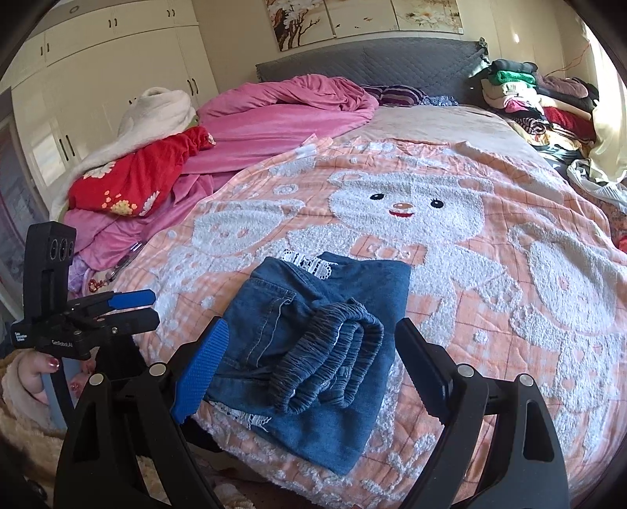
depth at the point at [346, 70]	163.1 cm
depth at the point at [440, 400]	6.2 cm
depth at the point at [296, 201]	48.4 cm
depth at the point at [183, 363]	7.5 cm
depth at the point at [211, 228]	49.8 cm
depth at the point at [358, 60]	153.5 cm
